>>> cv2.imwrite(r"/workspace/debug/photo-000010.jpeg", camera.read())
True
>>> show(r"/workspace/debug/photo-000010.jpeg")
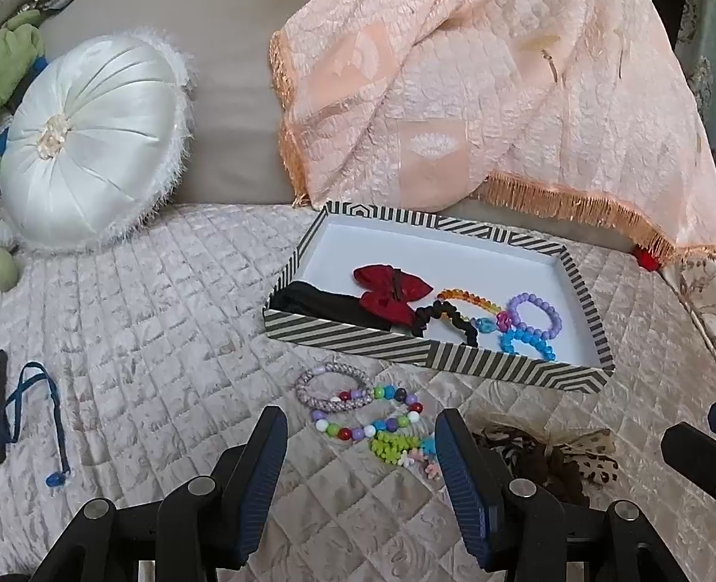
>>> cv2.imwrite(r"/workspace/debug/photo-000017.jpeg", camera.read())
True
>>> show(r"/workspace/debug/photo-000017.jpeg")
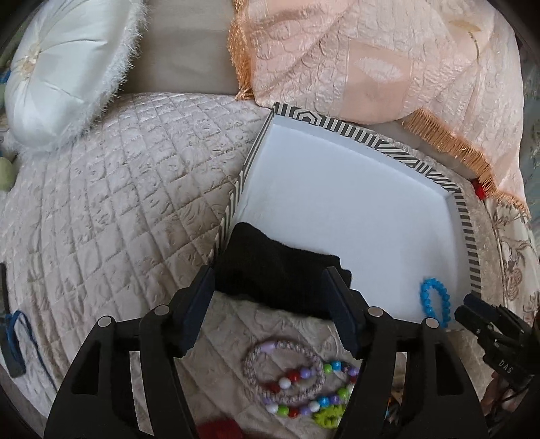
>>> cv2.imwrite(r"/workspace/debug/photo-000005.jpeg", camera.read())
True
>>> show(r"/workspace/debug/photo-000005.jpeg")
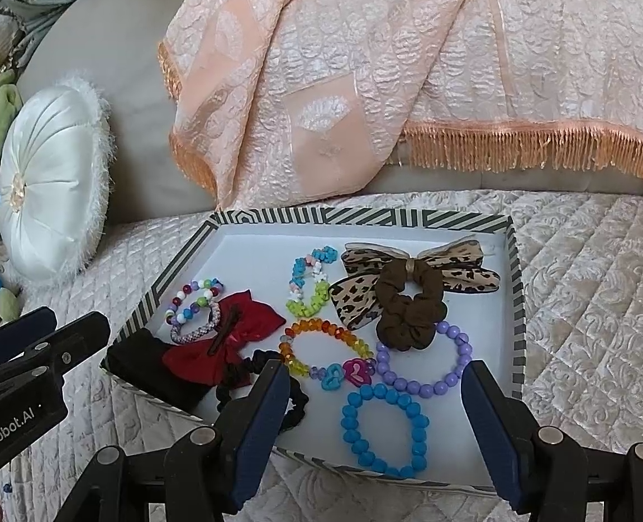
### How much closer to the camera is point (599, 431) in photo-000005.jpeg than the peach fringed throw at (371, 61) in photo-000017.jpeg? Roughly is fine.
6 cm

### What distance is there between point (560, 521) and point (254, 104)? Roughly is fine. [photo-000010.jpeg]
61 cm

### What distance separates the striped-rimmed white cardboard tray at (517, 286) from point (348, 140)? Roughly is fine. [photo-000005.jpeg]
24 cm

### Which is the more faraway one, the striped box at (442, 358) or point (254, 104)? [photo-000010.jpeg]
point (254, 104)

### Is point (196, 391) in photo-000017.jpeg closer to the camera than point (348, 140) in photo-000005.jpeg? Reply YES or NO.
YES

